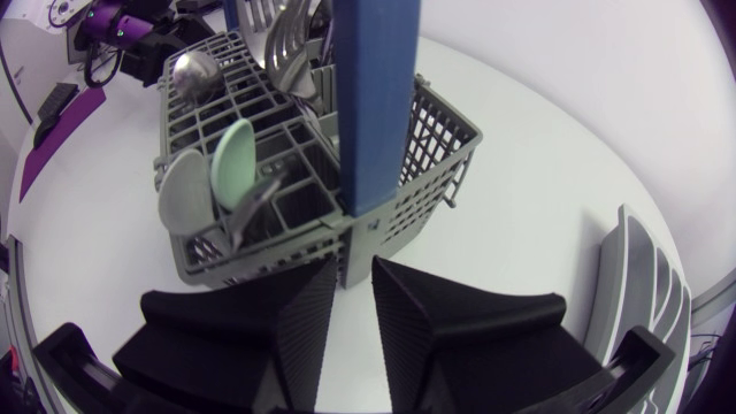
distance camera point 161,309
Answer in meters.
~0.037 m
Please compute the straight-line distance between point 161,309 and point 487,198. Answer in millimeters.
~272 mm
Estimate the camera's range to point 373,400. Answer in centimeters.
~14.3 cm
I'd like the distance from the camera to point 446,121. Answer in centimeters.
~15.5 cm
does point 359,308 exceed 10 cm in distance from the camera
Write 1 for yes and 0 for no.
1
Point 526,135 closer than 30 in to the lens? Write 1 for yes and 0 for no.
1
